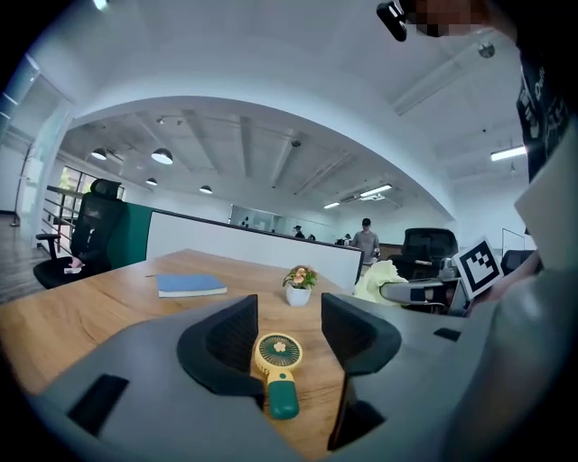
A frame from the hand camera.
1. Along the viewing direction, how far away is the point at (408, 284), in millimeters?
167
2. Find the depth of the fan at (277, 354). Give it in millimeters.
183
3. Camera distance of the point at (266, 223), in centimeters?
500.8
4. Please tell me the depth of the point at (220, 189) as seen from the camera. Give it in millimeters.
4734
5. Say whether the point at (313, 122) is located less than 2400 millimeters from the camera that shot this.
yes
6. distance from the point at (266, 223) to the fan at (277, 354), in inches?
193.3
